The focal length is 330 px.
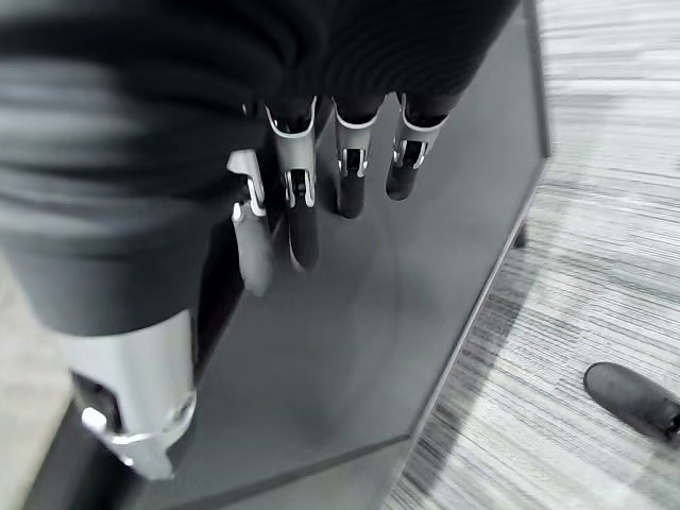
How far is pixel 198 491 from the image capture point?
7.17 inches

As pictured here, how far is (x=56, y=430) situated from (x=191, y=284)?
0.362 feet

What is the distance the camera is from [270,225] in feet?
0.491

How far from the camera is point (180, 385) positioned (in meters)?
0.077

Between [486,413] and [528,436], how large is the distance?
63 millimetres

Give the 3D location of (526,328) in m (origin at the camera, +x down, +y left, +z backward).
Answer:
(0.095, -0.336, -0.550)

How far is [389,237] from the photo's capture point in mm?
228

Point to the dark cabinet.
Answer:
[425, 266]

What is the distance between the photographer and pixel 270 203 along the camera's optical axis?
14.5 cm

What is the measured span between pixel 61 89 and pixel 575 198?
702 mm

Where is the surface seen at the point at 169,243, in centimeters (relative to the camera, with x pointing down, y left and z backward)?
(-0.5, 2.8, -6.1)

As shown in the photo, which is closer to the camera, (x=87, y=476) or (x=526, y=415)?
(x=87, y=476)

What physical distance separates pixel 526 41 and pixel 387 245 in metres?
0.213

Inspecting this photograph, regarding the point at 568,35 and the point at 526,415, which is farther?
the point at 568,35

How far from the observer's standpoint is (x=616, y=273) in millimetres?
501

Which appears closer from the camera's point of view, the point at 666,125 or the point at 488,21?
the point at 488,21

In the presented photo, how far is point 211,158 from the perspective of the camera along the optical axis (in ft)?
0.198

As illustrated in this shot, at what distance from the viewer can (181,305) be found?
0.071m
